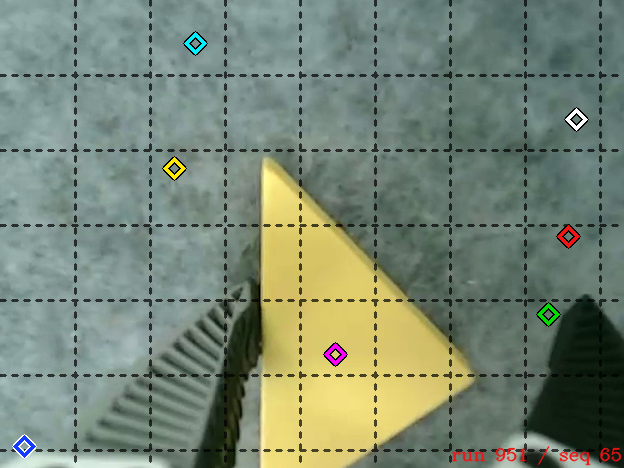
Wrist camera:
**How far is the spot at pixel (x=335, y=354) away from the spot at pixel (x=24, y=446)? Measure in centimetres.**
7.9 centimeters

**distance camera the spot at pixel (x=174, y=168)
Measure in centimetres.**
9.6 centimeters

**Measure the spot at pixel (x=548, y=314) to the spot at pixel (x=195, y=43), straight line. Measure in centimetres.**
9.4 centimeters

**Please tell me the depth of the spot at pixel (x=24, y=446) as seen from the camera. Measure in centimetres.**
12.1 centimeters

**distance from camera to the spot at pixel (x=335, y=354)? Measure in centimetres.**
11.3 centimeters

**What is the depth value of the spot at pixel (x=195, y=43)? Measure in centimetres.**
8.8 centimeters

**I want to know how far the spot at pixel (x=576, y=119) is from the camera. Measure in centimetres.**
9.8 centimeters

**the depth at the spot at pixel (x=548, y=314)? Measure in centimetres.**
11.5 centimeters

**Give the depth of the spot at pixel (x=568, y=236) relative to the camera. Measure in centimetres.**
10.7 centimeters

